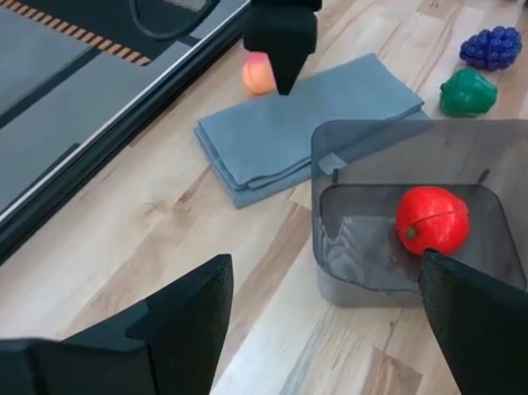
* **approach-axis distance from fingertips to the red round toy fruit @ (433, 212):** 17.3 centimetres
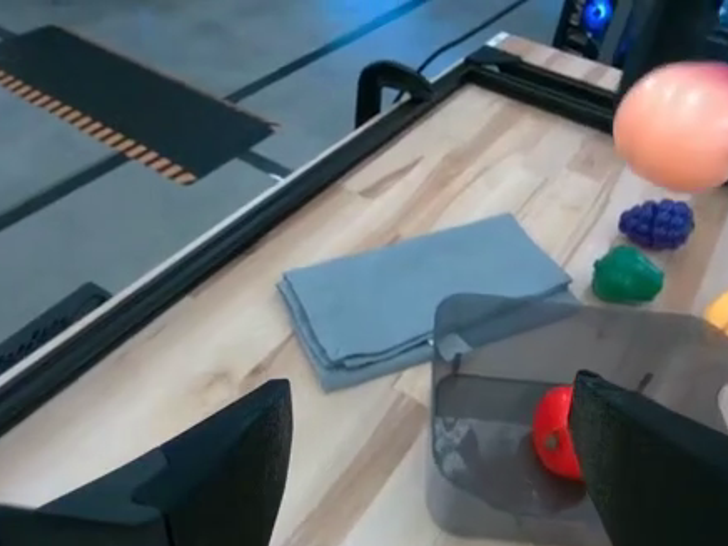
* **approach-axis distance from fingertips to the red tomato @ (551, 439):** 19.6 centimetres
